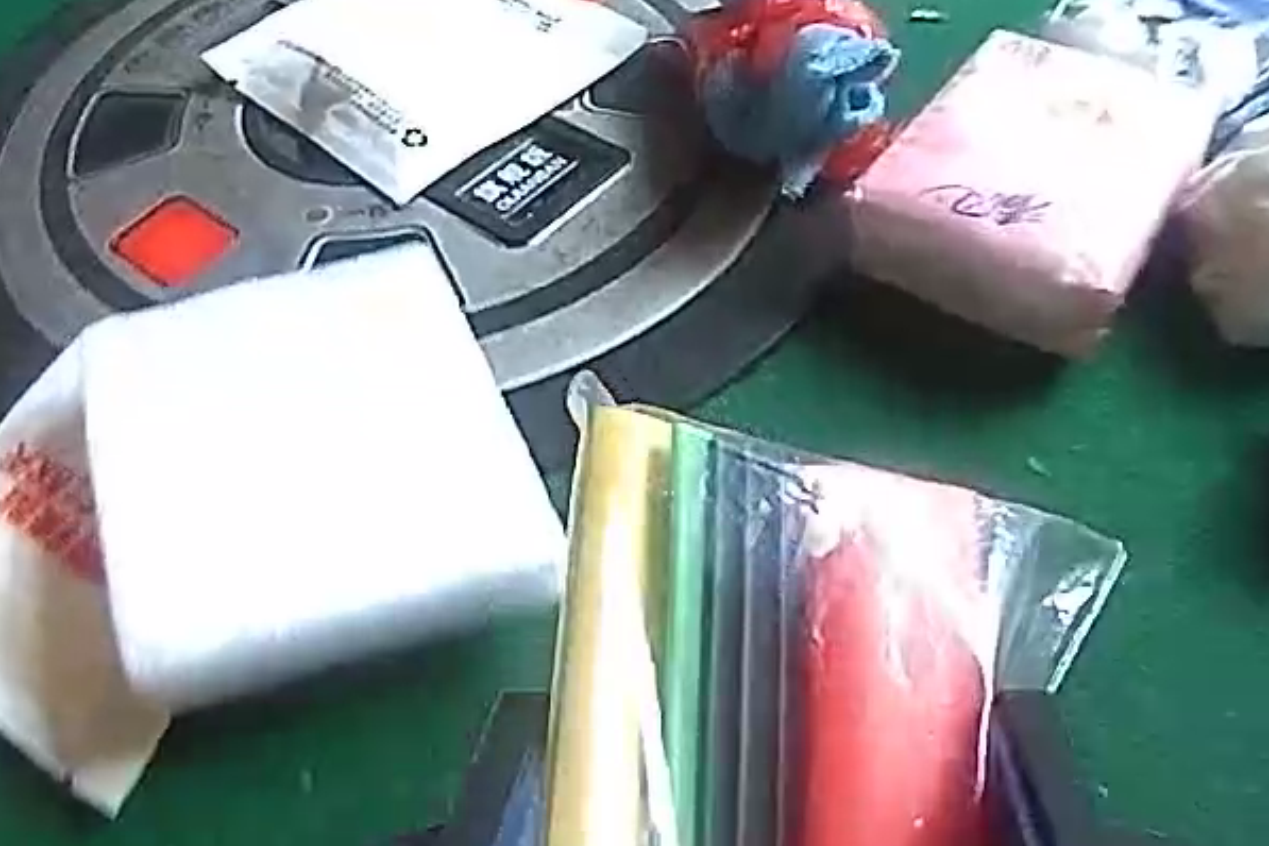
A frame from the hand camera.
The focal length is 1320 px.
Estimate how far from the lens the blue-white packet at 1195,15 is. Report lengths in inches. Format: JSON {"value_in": 12.1}
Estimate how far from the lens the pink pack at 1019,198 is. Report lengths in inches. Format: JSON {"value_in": 9.9}
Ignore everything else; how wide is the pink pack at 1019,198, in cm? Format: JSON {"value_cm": 5.6}
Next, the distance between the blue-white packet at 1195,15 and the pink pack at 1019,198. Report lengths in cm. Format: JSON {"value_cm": 9.8}
